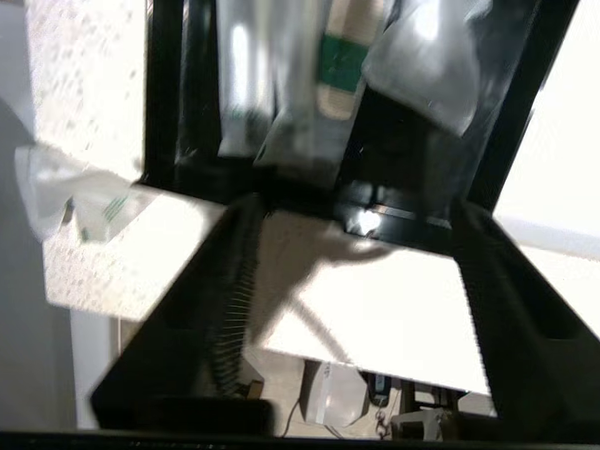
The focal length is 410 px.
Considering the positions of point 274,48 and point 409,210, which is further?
point 409,210

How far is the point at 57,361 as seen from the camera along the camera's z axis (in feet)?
2.207

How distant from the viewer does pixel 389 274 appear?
11.58 inches

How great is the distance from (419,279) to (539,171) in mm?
109

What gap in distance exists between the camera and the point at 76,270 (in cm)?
33.1

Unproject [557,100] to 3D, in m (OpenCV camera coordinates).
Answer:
(0.164, -0.079, 0.249)

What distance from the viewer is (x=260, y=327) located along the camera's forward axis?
1.067ft

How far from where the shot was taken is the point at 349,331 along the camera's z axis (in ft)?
1.035

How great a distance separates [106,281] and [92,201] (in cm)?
7.7

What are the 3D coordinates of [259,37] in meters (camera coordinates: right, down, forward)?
(-0.022, -0.102, 0.225)

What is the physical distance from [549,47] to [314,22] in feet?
0.391

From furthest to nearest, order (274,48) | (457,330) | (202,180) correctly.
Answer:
(457,330), (202,180), (274,48)

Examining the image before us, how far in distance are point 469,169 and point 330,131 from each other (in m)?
0.091

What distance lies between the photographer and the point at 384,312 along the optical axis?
0.305 m

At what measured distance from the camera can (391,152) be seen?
0.256 m

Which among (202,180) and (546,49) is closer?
(546,49)

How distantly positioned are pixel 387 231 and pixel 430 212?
3.6 centimetres

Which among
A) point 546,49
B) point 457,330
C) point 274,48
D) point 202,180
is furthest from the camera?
point 457,330

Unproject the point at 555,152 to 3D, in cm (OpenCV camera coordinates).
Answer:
(16.9, -4.8, 25.8)

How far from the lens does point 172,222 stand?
30.5 cm

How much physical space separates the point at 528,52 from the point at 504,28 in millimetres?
20

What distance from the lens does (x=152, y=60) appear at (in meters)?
0.225
